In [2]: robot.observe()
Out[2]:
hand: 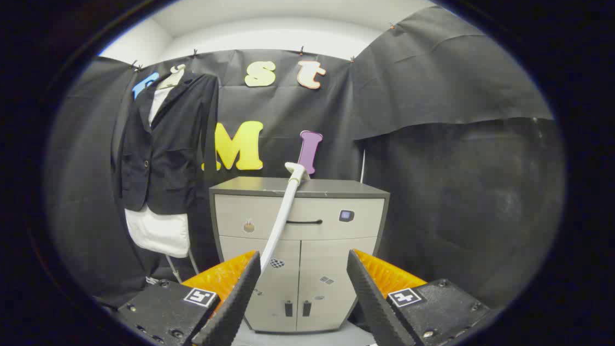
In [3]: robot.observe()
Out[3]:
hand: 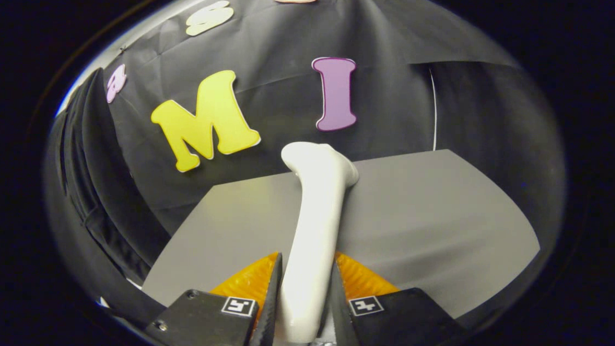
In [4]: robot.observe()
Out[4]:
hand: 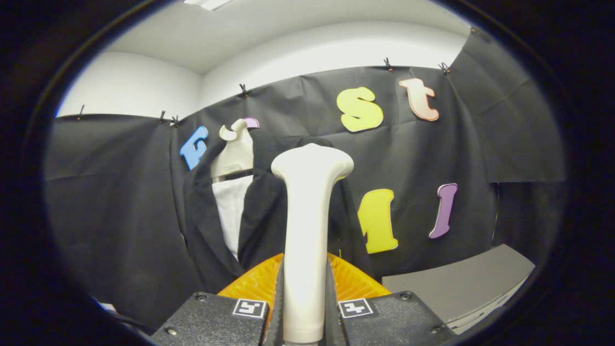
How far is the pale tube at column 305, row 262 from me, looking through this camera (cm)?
I'd estimate 10.2 cm.

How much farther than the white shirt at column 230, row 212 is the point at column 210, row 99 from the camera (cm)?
Just about 79.8 cm.

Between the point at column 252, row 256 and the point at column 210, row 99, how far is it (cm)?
Roughly 135.4 cm in a straight line.

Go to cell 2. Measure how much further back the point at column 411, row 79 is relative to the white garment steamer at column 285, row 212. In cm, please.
About 9.6 cm.

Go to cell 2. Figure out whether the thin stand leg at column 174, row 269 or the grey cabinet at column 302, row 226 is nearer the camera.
The closer one is the grey cabinet.

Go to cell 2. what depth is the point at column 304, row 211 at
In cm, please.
Roughly 45.0 cm from the viewpoint.

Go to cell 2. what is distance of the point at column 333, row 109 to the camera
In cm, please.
Somewhere near 100.6 cm.

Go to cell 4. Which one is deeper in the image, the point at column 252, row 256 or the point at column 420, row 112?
I'd go with the point at column 420, row 112.

